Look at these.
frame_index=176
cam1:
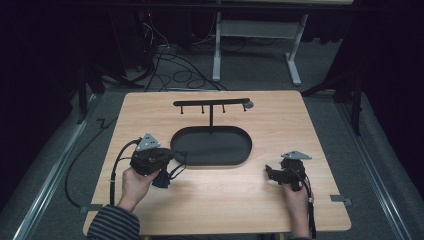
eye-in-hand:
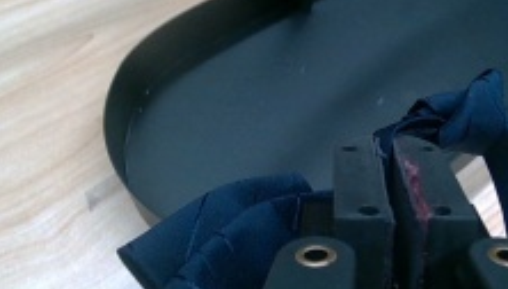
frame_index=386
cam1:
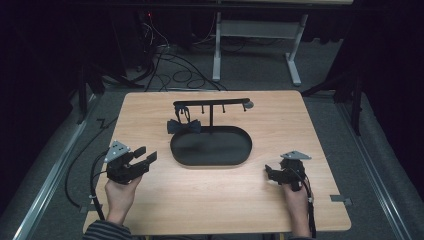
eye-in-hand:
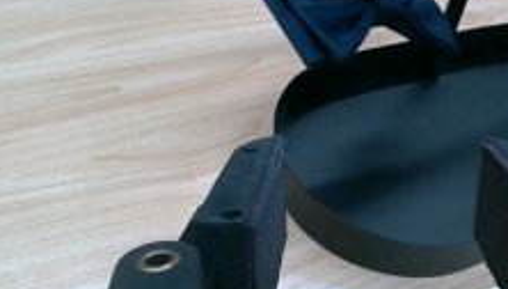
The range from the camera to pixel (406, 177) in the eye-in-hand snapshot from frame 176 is 0.09 metres.
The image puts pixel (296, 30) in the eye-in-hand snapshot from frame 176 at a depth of 0.30 metres.
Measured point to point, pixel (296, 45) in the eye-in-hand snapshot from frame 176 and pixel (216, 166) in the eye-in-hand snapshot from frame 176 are 0.09 metres apart.
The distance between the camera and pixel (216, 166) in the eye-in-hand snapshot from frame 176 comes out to 0.25 metres.
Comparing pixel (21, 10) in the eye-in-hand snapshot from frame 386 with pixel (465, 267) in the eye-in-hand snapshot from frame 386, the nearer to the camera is pixel (465, 267) in the eye-in-hand snapshot from frame 386.
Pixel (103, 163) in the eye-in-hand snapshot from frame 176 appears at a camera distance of 0.26 metres.
